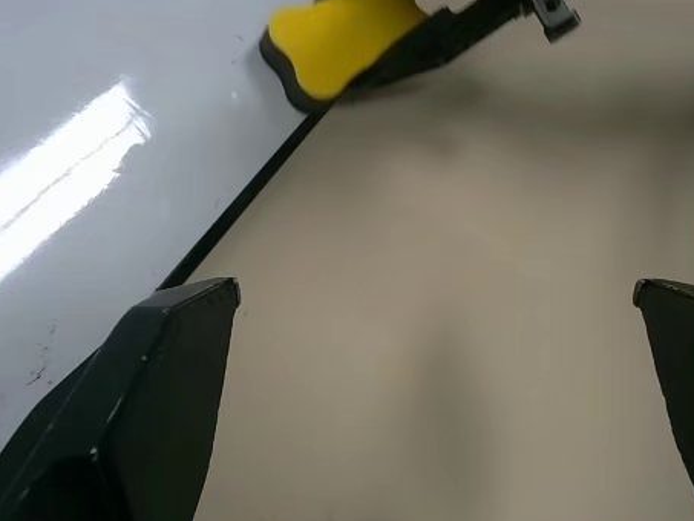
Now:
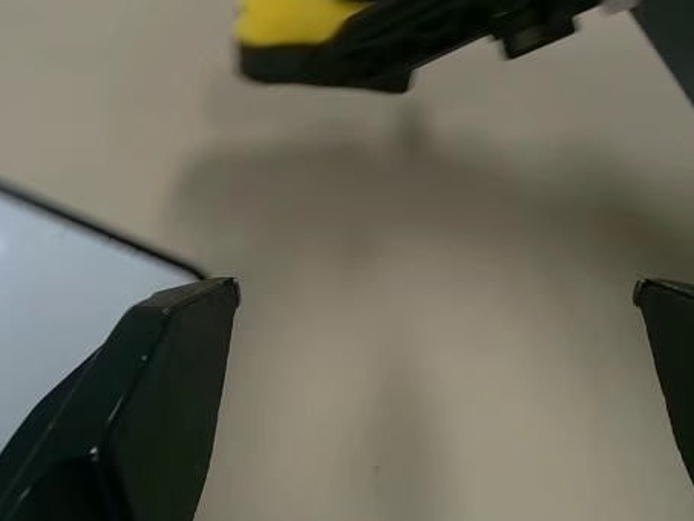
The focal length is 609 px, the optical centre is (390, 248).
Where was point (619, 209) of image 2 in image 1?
[682, 106]
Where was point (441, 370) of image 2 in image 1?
[497, 142]
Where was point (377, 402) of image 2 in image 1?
[444, 143]
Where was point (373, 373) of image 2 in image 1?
[447, 128]
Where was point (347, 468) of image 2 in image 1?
[409, 164]
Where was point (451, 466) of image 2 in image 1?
[480, 187]
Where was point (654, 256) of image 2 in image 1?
out of view
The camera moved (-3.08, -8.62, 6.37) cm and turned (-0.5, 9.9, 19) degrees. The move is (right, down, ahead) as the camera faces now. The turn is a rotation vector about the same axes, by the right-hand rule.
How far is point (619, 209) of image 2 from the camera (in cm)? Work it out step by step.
Match in image 1: (682, 106)
Lens distortion: small
Corrected for the turn = (682, 106) rotated by (0.5, -9.9, -19) degrees = (506, 43)
Shift in y = 43 - 209 = -166 px
Pixels from centre = 43 - 248 = -205 px
Depth = (focal length * move down - pixels from centre * move ahead) / shift = (609 * (-8.62) - (-205) * 6.37) / (-166) = (-5249.58 - (-1305.85)) / (-166) = -3943.73 / (-166) = 23.8 cm
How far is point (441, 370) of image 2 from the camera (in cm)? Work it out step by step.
Match in image 1: (497, 142)
Lens distortion: small
Corrected for the turn = (497, 142) rotated by (0.5, -9.9, -19) degrees = (352, 126)
Shift in y = 126 - 370 = -244 px
Pixels from centre = 126 - 248 = -122 px
Depth = (focal length * move down - pixels from centre * move ahead) / shift = (609 * (-8.62) - (-122) * 6.37) / (-244) = (-5249.58 - (-777.14)) / (-244) = -4472.44 / (-244) = 18.3 cm
